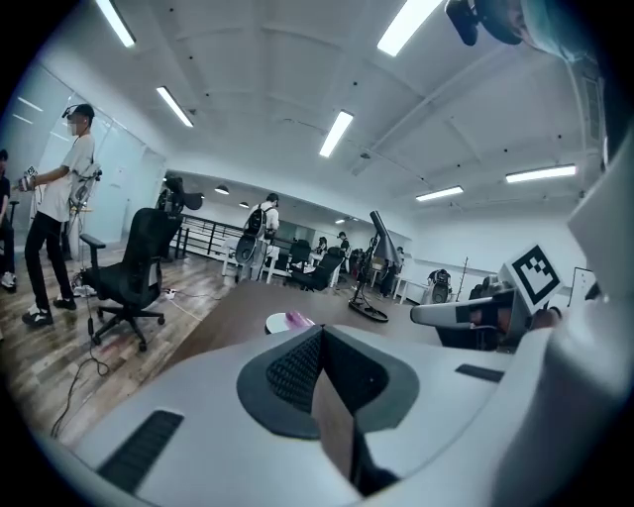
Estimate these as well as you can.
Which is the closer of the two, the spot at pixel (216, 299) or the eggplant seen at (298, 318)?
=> the eggplant seen at (298, 318)
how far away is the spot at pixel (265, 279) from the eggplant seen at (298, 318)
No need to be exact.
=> 10 feet
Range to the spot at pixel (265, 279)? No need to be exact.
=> 10 feet
